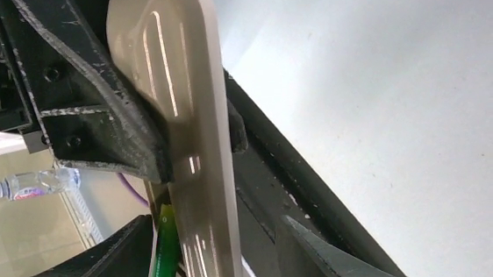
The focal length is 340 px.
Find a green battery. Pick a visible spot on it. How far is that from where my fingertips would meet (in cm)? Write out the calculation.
Where the fingertips would meet: pixel (213, 220), depth ≈ 14.9 cm
Green battery: pixel (168, 250), depth ≈ 14.0 cm
Forward = object depth - fingertip depth = 14.0 - 14.9 = -0.9 cm
Right of the fingertips ≈ -1.8 cm
Down from the fingertips ≈ 1.1 cm
Straight-line distance = √(forward² + right² + down²) = √((-0.9)² + (-1.8)² + 1.1²) = 2.3 cm
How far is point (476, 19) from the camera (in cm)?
24.9
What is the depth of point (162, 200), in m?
0.14
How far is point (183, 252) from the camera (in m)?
0.14
